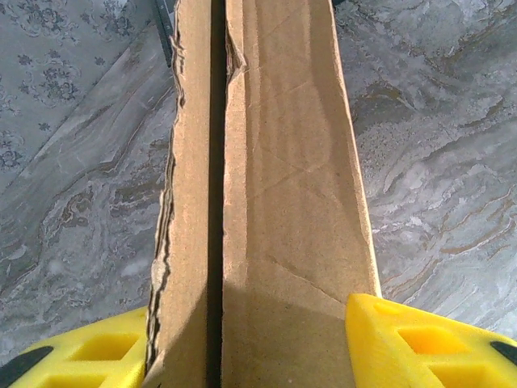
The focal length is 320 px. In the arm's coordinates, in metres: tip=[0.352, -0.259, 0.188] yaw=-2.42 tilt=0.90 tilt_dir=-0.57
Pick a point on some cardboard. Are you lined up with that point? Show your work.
Cardboard: pixel (287, 262)
Going straight down, the gripper lands at: (267, 313)
Offset right in the picture ≈ 0.007 m
Offset up in the picture ≈ 0.015 m
Picture right, in the arm's axes = (cos(yaw), sin(yaw)) = (cos(-2.42), sin(-2.42)) = (-0.751, -0.661)
Picture up, in the arm's axes = (-sin(yaw), cos(yaw)) = (0.661, -0.751)
Move = offset right * picture right + offset up * picture up = 0.007 * (-0.751, -0.661) + 0.015 * (0.661, -0.751) = (0.005, -0.016) m
Goal = tip + move = (0.352, -0.259) + (0.005, -0.016) = (0.357, -0.275) m
Length of the move = sqrt(0.005^2 + (-0.016)^2) = 0.017 m
Lined up (within 0.02 m)? 0.017 < 0.02, so yes
